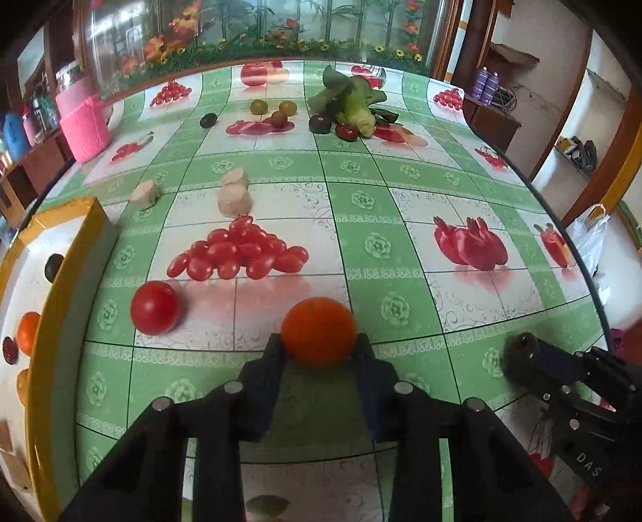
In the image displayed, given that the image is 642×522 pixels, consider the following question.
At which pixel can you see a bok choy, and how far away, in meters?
[353,102], 0.248 meters

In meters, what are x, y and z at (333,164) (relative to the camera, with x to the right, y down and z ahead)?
(0.016, -0.108, 0.222)

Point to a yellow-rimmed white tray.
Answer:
(52, 289)

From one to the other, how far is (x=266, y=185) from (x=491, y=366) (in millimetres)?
221

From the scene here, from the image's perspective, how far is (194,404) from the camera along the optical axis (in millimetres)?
68

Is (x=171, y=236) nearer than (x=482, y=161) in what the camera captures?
Yes

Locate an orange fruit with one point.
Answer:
[27, 333]

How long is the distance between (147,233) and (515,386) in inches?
11.72

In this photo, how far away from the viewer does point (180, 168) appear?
0.682 ft

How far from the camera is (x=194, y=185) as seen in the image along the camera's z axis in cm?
19.3

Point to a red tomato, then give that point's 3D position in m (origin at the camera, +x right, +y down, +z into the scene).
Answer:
[155, 308], at (-0.084, 0.016, 0.107)

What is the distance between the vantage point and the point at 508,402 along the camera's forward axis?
0.366 feet

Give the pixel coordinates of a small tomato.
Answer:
[346,131]

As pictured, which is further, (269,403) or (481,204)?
(481,204)

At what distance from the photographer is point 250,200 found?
0.176 m

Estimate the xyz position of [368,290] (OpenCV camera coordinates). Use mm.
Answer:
(32, 8, 150)

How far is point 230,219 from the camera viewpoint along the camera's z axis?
0.564 feet

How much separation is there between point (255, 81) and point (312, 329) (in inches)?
17.95

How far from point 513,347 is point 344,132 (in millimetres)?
268

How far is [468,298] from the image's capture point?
0.505 feet

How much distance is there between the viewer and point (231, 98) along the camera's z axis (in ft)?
1.078

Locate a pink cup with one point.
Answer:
(83, 125)

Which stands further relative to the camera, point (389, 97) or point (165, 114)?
point (389, 97)
